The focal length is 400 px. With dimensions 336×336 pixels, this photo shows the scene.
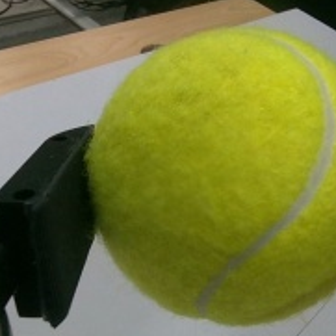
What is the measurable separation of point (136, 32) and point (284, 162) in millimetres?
484

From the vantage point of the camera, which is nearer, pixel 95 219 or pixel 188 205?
pixel 188 205

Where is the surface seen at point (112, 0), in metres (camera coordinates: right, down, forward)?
(-0.282, -0.862, 2.166)

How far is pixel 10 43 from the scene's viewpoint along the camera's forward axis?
1.783 metres

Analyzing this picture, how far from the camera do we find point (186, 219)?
77 millimetres

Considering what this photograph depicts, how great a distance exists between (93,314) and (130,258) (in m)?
0.155

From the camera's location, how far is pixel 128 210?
0.280 ft

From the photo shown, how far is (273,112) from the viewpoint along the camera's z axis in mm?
76

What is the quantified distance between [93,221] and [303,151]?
0.055 m

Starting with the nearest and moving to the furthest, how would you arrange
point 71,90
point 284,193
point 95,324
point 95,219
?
point 284,193, point 95,219, point 95,324, point 71,90

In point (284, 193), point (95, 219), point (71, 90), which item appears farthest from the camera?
point (71, 90)

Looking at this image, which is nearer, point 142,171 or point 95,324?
point 142,171

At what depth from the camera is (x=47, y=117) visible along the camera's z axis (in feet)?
1.136

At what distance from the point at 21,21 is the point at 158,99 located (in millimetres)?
2071

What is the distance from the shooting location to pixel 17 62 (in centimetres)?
44.0

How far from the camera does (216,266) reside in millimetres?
77

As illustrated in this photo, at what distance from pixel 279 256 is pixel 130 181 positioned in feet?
0.110

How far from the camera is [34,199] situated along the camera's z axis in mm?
76

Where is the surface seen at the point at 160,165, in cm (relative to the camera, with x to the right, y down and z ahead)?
(-0.1, 0.0, 8.0)

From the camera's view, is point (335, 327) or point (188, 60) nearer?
point (188, 60)

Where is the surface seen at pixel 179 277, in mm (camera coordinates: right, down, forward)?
(2, 23, 82)

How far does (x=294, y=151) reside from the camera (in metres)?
0.074

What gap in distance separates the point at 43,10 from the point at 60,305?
7.159ft
